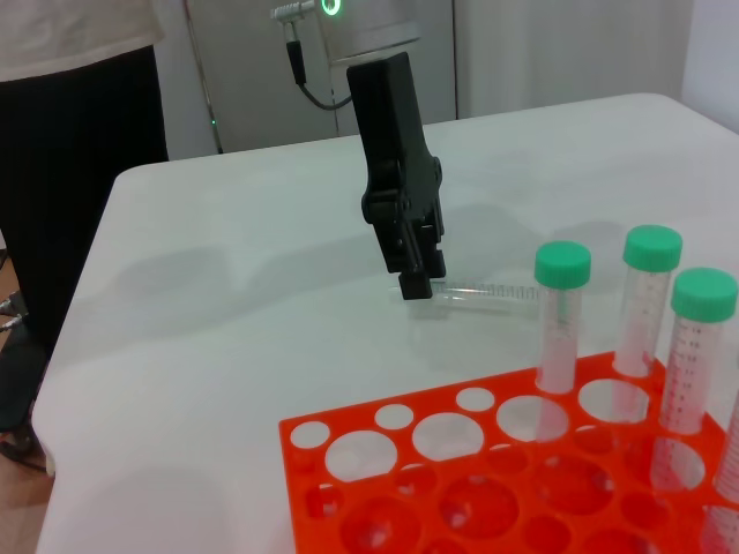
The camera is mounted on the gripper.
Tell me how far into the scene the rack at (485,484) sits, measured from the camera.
~10.8 inches
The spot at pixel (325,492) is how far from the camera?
~10.9 inches
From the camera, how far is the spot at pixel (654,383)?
~11.9 inches
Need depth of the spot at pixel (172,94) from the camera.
~64.8 inches
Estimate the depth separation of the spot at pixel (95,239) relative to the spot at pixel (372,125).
~7.7 inches
